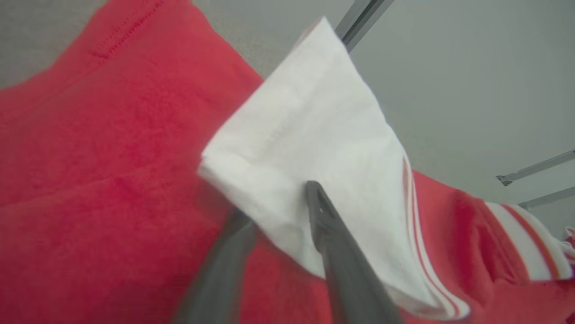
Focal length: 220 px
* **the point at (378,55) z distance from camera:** 52.0 cm
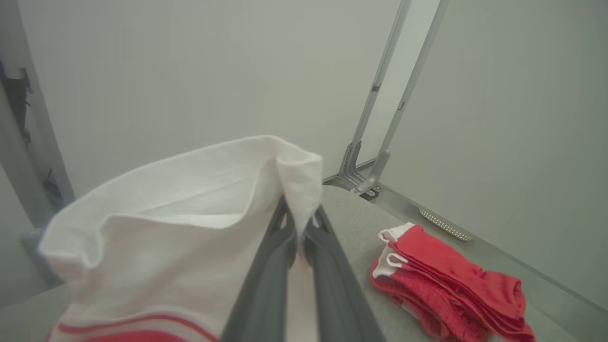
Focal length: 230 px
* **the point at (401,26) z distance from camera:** 84.7 cm
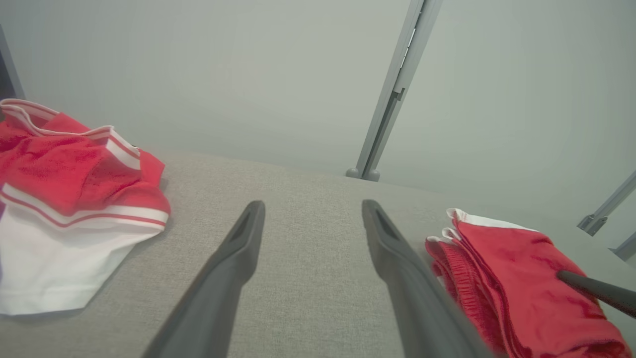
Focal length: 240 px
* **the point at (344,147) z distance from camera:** 74.3 cm
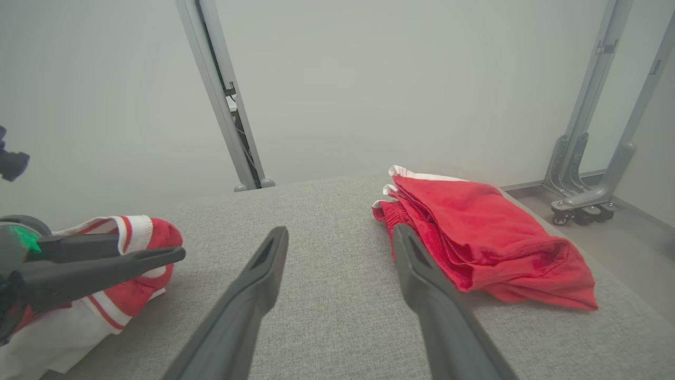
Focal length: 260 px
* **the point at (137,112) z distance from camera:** 60.4 cm
